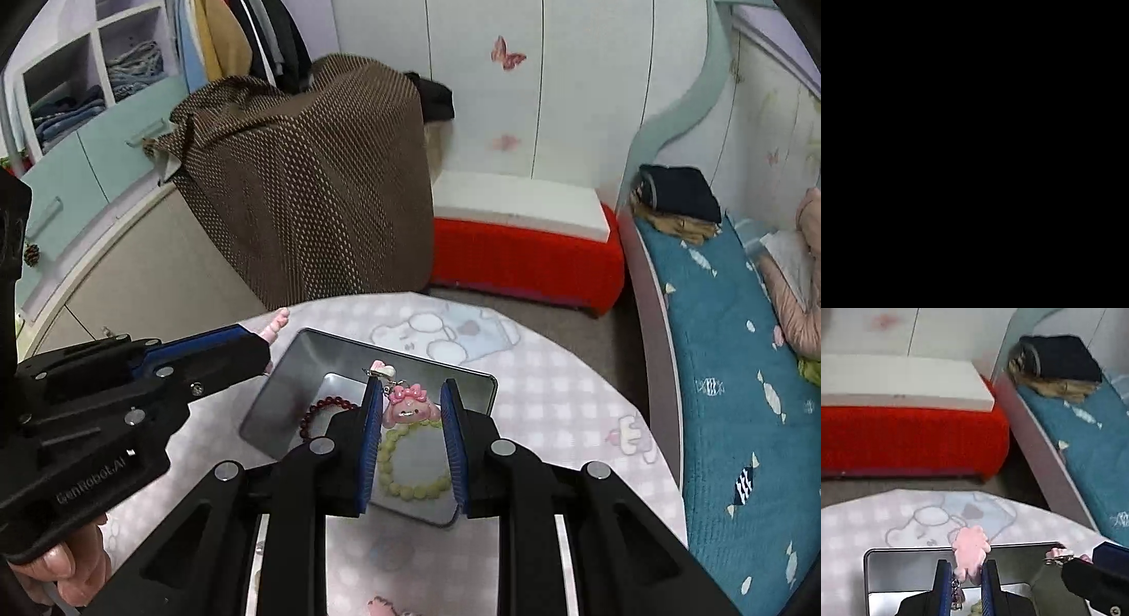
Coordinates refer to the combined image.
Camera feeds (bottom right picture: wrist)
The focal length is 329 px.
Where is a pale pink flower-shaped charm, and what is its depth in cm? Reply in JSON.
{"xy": [971, 550], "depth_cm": 13.6}
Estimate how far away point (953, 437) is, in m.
1.133
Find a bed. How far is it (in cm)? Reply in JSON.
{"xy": [1125, 465], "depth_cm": 99.1}
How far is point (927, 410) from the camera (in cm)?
104.9
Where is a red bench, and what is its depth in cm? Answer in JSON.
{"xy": [907, 433], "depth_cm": 106.4}
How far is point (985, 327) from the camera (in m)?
1.198
